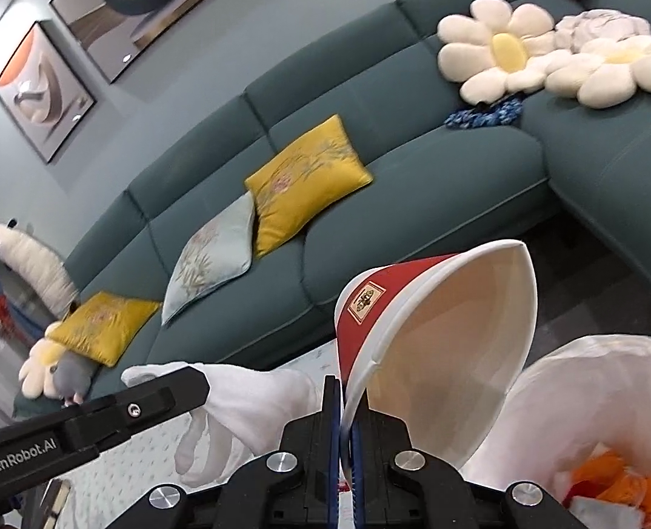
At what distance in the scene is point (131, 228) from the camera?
165.7 centimetres

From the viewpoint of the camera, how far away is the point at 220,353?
3.463 ft

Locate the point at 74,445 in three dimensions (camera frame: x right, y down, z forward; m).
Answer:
(-0.076, 0.051, 0.084)

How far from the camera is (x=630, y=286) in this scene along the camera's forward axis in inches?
29.08

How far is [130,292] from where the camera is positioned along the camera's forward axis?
1.67m

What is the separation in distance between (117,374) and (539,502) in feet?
4.99

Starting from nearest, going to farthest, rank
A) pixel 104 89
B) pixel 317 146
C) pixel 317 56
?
pixel 317 146, pixel 317 56, pixel 104 89

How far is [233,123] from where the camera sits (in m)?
1.45

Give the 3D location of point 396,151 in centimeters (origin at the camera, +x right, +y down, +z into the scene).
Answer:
(23.3, -38.4, 121.3)

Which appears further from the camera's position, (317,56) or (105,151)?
(105,151)

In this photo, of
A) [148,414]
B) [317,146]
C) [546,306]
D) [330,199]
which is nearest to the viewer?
[148,414]

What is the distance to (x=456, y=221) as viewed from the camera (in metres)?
0.85

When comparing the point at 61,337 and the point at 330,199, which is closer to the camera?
the point at 330,199

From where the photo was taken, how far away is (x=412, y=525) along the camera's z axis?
6.0 cm

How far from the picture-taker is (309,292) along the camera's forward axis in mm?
979

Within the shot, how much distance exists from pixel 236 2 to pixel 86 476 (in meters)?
1.78

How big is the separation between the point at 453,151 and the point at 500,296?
35.40 inches

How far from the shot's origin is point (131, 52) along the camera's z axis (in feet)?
4.52

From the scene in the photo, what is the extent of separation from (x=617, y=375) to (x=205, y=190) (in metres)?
1.54

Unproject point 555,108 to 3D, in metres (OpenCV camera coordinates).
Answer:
(0.590, -0.425, 0.790)

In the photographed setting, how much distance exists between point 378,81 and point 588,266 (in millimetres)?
969

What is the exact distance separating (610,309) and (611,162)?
410 mm

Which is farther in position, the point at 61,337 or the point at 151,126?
the point at 151,126
